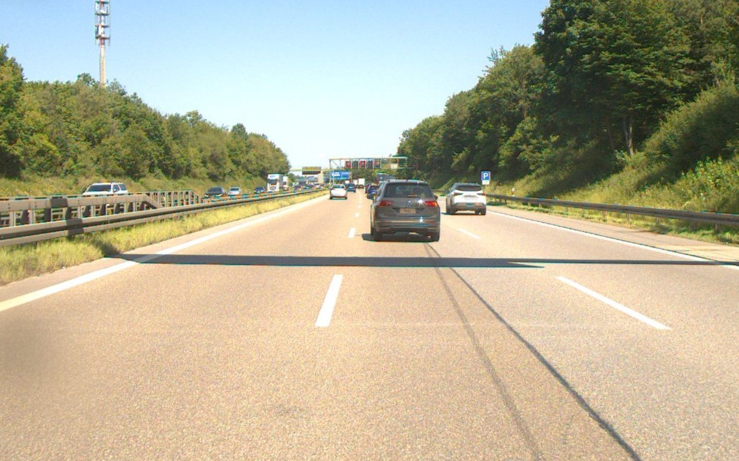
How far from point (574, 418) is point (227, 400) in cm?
241

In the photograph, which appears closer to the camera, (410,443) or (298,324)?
(410,443)

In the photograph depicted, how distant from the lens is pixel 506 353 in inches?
350

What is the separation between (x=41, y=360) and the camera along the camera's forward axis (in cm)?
831

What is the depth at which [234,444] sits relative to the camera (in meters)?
5.79

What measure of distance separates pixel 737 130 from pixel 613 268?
3140cm

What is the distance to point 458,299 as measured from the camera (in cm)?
1308

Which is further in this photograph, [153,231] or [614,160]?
[614,160]

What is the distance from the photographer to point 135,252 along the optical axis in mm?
21161

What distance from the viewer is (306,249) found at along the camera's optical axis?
74.8ft

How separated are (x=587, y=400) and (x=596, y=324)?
4.04 m

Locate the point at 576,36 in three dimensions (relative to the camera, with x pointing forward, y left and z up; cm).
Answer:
(6825, -1471, 1320)

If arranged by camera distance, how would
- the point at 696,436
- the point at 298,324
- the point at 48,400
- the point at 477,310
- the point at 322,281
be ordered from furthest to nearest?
the point at 322,281
the point at 477,310
the point at 298,324
the point at 48,400
the point at 696,436

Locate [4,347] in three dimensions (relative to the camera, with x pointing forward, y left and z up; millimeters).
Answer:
(8986, 3371, -1027)

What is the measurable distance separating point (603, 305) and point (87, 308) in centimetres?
643

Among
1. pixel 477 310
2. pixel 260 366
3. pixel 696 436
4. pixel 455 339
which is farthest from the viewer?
pixel 477 310

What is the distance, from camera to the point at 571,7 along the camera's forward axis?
6888 centimetres

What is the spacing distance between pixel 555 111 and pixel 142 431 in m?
68.6

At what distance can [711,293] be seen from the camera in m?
14.0

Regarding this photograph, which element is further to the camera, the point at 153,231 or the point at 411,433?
the point at 153,231

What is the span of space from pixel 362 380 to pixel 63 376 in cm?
234

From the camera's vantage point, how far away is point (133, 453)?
5.62 meters

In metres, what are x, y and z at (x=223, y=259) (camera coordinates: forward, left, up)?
(19.54, 2.93, -0.55)
